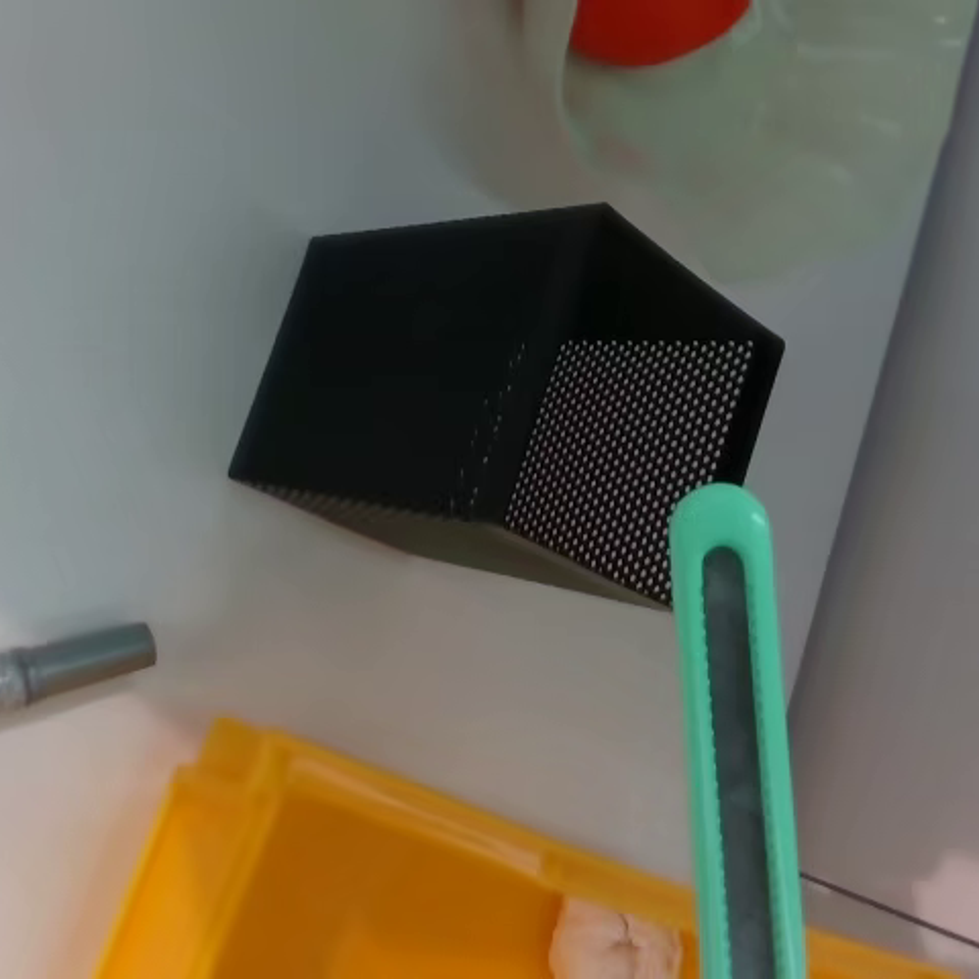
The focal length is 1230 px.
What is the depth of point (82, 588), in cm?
30.5
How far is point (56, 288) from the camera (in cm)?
29.4
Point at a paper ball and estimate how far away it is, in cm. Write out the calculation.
Location: (612, 945)
Endpoints: (551, 938), (680, 938)
Size in pixels = 680 - 551 = 129 px
Physical size ~ 4.1 cm
Distance from the camera = focal length * physical size / size in pixels = 1230 * 4.1 / 129 = 39.1 cm
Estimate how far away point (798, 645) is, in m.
0.50
